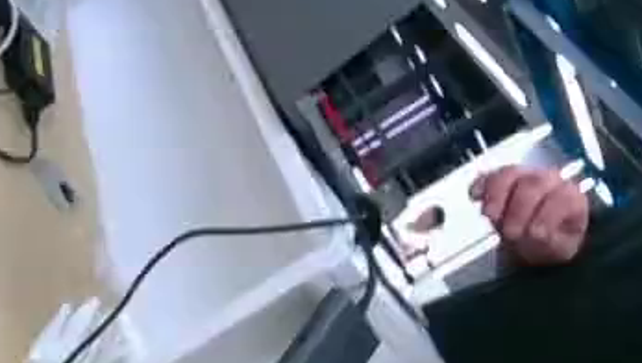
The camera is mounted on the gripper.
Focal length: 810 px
- nearer the camera, the spot at pixel <346, 347> or the spot at pixel <402, 354>: The spot at pixel <346, 347>.
- distance from camera to the spot at pixel <343, 269>: 53.2 centimetres.
- the spot at pixel <322, 234> distance from viewpoint: 55.5 centimetres.
- the spot at pixel <346, 347> / the spot at pixel <343, 269> distance: 5.0 centimetres.
- true distance the spot at pixel <322, 234> to the spot at pixel <402, 354>: 10.6 centimetres.
